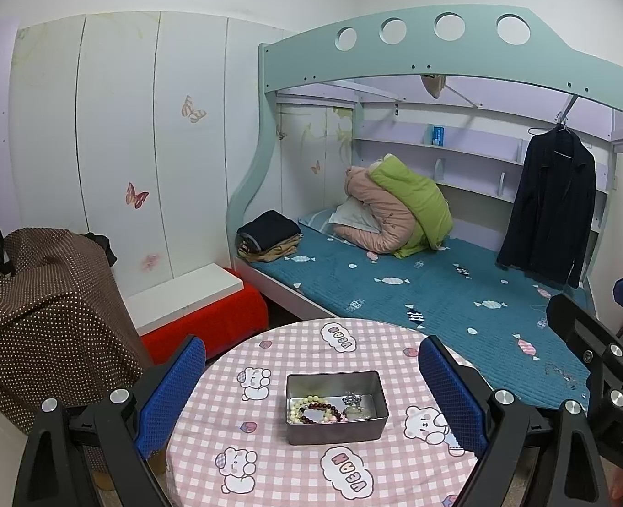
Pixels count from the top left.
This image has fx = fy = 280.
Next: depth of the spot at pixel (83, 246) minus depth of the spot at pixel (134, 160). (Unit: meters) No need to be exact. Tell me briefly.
Roughly -0.39 m.

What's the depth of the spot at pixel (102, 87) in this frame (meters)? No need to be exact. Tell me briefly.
0.82 m, roughly.

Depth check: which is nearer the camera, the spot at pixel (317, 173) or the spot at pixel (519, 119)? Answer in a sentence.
It looks like the spot at pixel (519, 119) is nearer.

